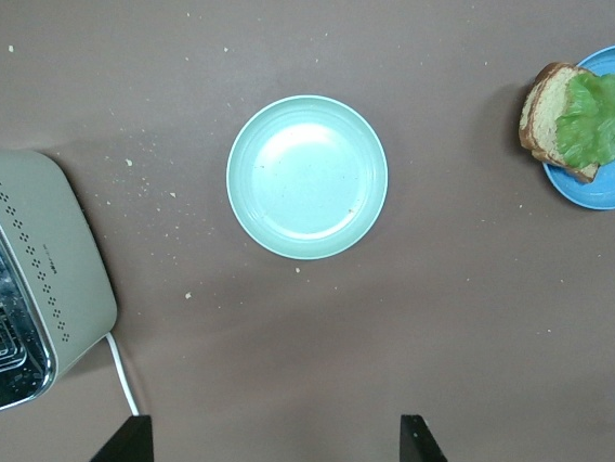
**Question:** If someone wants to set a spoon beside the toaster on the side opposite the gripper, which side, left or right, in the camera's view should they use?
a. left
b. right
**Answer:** a

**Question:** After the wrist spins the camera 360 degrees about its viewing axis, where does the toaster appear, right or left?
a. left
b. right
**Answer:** a

